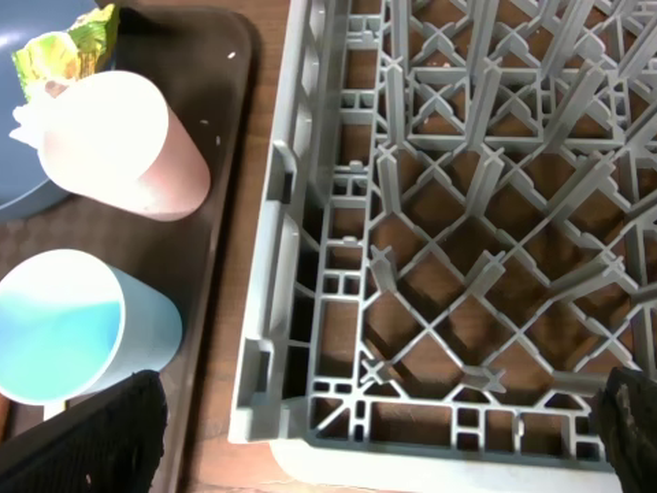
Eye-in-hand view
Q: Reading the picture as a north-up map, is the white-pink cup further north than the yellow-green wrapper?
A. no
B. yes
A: A. no
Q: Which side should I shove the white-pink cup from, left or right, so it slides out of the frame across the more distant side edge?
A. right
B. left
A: B. left
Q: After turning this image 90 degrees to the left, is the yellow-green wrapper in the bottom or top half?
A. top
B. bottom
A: B. bottom
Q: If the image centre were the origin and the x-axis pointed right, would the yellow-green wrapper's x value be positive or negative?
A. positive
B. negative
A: B. negative
